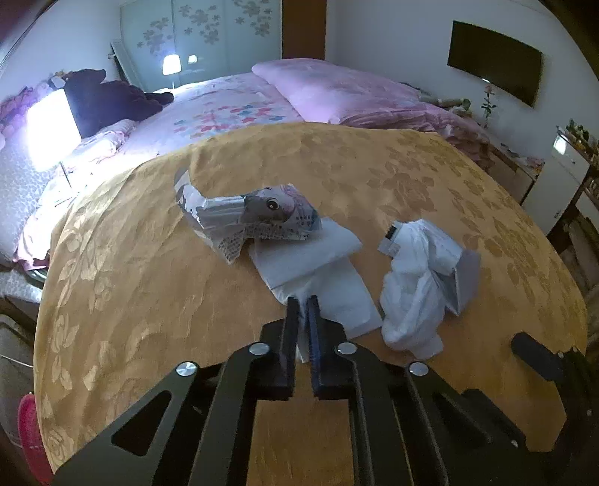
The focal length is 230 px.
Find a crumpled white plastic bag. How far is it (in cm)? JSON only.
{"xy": [415, 295], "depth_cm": 11.0}
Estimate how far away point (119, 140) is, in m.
0.66
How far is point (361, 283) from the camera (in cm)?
13.8
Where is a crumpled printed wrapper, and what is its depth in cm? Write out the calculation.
Position in the image: (258, 221)
Endpoints: (183, 213), (314, 231)
Span in pixels = √((314 − 183)² + (231 − 213)²) = 132 px
Actual span ≈ 7.7 cm
Distance = focal length × actual span / span in pixels = 230 × 7.7 / 132 = 13.4 cm
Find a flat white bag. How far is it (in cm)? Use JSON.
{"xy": [325, 269], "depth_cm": 13.7}
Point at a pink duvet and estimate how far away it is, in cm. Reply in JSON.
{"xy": [355, 97], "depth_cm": 54.8}
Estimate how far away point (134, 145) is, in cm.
64.6
